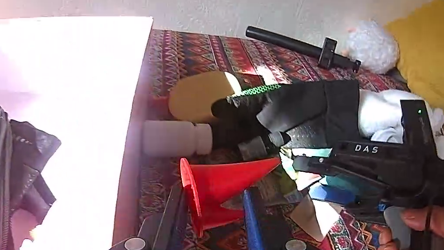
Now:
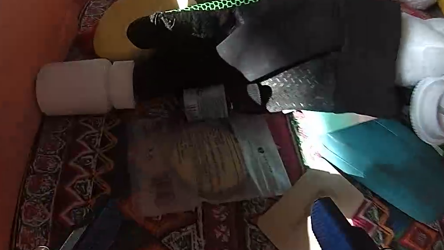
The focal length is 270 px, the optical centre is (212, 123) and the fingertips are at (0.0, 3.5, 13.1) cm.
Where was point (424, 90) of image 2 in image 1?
[377, 137]
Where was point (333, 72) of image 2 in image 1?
[322, 127]
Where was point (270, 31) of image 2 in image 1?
[286, 106]
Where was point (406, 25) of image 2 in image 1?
[363, 98]
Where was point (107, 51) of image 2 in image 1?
[182, 115]
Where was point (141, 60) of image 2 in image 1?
[213, 124]
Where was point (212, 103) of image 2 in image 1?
[256, 147]
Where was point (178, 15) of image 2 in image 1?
[240, 98]
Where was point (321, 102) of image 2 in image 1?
[319, 144]
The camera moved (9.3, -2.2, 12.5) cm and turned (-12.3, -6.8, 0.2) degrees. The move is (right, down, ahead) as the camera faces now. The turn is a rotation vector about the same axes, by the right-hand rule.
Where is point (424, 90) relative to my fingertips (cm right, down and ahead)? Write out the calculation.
Match in image 1: (377, 137)
Lens distortion: too large to triangulate
Estimated depth ≈ 16.9 cm
Right of the camera ≈ 17.3 cm
Down from the camera ≈ -2.7 cm
Offset = (right, down, depth) - fingertips = (17.3, -2.7, 16.9) - (0.0, 3.5, 13.1) = (17.3, -6.2, 3.8) cm
Between the fingers? no
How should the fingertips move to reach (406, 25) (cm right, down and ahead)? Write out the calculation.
Match in image 1: (363, 98)
Lens distortion: too large to triangulate
Estimated depth ≈ 16.7 cm
Right of the camera ≈ 15.8 cm
Down from the camera ≈ -8.0 cm
Offset = (right, down, depth) - fingertips = (15.8, -8.0, 16.7) - (0.0, 3.5, 13.1) = (15.8, -11.5, 3.6) cm
Between the fingers? no
